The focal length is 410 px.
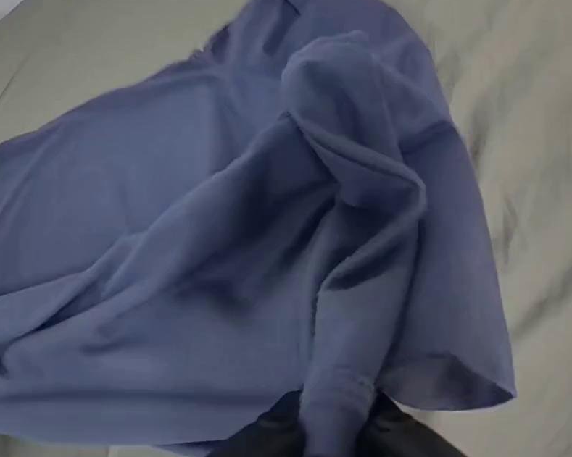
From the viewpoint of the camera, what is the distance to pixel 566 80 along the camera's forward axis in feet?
0.715

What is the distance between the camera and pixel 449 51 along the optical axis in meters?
0.260

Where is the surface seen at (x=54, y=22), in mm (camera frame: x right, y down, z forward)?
(-434, -371, 623)

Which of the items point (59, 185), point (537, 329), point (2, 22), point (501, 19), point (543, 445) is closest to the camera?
point (543, 445)

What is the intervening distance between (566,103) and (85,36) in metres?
0.586

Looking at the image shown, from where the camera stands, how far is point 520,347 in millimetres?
176

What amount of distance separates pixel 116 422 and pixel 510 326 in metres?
0.228

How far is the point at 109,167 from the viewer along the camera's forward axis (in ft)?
1.071

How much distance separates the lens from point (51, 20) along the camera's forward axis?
0.634 metres

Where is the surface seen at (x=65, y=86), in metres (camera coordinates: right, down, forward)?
(-0.284, -0.178, 0.461)

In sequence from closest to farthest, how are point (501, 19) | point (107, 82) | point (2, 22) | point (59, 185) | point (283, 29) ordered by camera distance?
point (501, 19) → point (283, 29) → point (59, 185) → point (107, 82) → point (2, 22)

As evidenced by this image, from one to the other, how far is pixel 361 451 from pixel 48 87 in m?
0.581

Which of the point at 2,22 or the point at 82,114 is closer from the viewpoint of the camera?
the point at 82,114

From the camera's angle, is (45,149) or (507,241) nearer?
(507,241)

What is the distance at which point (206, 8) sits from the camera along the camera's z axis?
403 mm

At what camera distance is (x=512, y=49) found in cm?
24.2

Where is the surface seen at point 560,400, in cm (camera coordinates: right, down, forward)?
(13.0, 8.5, 15.8)

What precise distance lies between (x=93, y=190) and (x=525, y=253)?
0.320m

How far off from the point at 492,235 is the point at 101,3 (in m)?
0.642

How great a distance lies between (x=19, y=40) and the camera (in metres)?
0.687

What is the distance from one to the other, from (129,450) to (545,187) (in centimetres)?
30.0

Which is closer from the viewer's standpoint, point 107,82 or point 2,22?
point 107,82

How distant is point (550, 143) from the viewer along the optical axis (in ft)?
0.682
